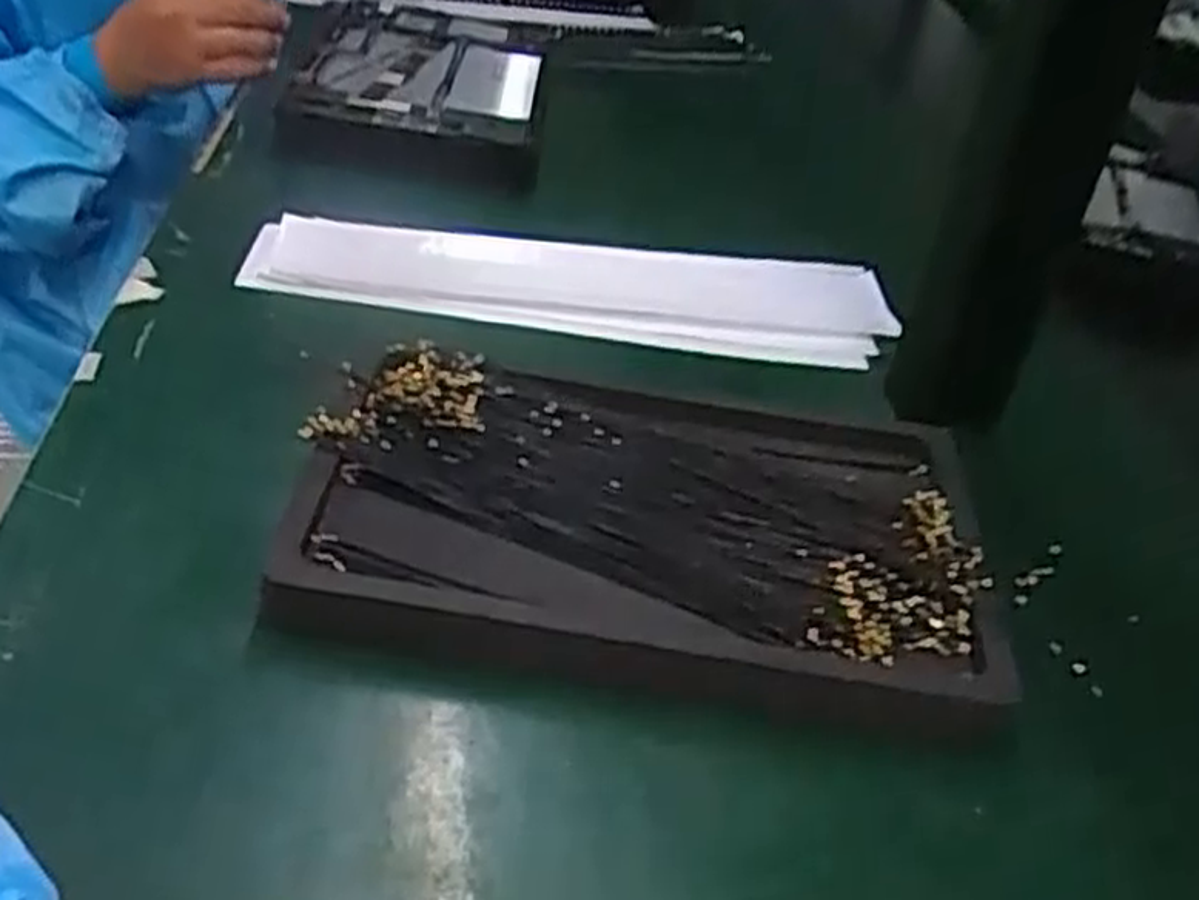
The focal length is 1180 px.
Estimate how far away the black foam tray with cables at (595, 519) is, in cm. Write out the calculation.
Endpoints: (274, 533), (1012, 643)
Real size ≈ 27.6 cm
Size in pixels = √((1012 - 274)² + (643 - 533)²) = 746 px
Distance from the camera = focal length × real size / size in pixels = 1180 × 27.6 / 746 = 43.7 cm
